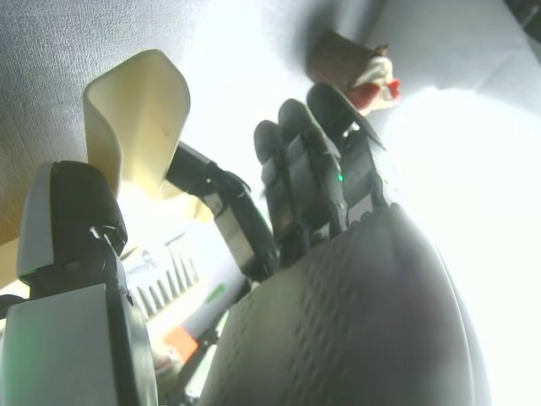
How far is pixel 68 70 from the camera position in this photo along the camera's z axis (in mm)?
111

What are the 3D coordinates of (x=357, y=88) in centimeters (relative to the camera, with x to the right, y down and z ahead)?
(5.8, -10.0, 22.4)

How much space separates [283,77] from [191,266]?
0.21 metres

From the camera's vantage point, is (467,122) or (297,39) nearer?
(297,39)

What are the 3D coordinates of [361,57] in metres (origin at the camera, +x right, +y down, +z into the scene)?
(0.061, -0.124, 0.222)

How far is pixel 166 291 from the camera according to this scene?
276 millimetres

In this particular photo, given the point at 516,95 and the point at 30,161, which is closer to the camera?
the point at 30,161

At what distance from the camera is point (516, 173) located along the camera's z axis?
10.77 inches

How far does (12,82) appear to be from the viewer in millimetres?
100

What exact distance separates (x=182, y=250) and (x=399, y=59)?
0.30 metres

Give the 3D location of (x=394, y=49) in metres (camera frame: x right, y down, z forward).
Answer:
(0.112, -0.168, 0.284)

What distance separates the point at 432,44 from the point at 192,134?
23.9cm

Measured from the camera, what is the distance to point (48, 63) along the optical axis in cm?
10.5

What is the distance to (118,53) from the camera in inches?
4.78

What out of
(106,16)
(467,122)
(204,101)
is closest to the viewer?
(106,16)

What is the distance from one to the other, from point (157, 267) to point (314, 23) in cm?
24.6

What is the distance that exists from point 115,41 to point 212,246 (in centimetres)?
26.7

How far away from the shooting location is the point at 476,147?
285 millimetres

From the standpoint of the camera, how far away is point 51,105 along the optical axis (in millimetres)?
116

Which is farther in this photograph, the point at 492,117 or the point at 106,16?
the point at 492,117

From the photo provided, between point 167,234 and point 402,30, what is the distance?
0.30 metres

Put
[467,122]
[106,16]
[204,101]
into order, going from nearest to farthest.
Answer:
[106,16]
[204,101]
[467,122]

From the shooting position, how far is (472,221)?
1.148 feet
